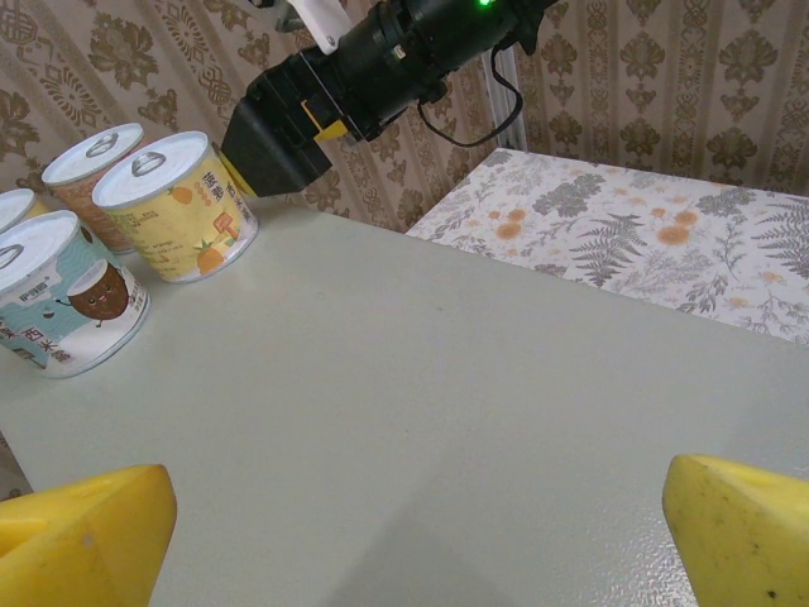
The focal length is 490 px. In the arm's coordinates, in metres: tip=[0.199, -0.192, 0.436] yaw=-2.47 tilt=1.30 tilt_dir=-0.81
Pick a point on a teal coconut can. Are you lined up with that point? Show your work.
Teal coconut can: at (57, 297)
Going straight down, the gripper lands at: (490, 602)
Offset right in the picture: about -0.198 m
Offset up in the picture: about 0.142 m
Picture right, in the arm's axes = (cos(yaw), sin(yaw)) = (cos(-2.47), sin(-2.47)) = (-0.783, -0.622)
Picture up, in the arm's axes = (-sin(yaw), cos(yaw)) = (0.622, -0.783)
Move = offset right * picture right + offset up * picture up = -0.198 * (-0.783, -0.622) + 0.142 * (0.622, -0.783) = (0.243, 0.012) m
Target = tip + move = (0.199, -0.192) + (0.243, 0.012) = (0.442, -0.180) m
Distance to move = sqrt(0.243^2 + 0.012^2) = 0.243 m
Lined up (within 0.02 m)? 0.243 >= 0.02, so no
